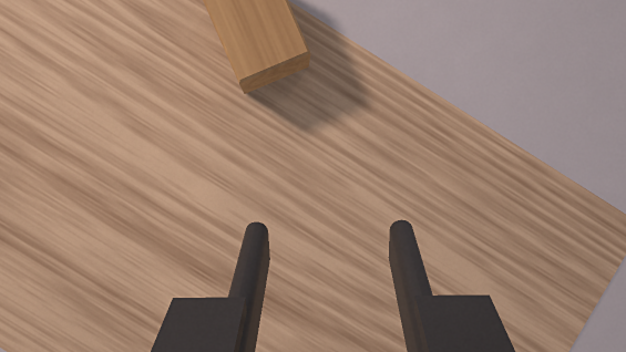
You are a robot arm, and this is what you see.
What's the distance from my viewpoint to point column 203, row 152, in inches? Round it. It's about 11 inches away.
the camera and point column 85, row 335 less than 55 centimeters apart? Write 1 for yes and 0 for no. 1
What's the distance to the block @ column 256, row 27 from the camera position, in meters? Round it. Close to 0.25 meters.
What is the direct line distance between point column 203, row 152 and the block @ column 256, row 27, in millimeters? ~71 millimeters
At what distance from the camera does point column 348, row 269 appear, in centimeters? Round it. Around 28 centimeters.
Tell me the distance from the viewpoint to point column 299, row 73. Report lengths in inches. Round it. About 11 inches.
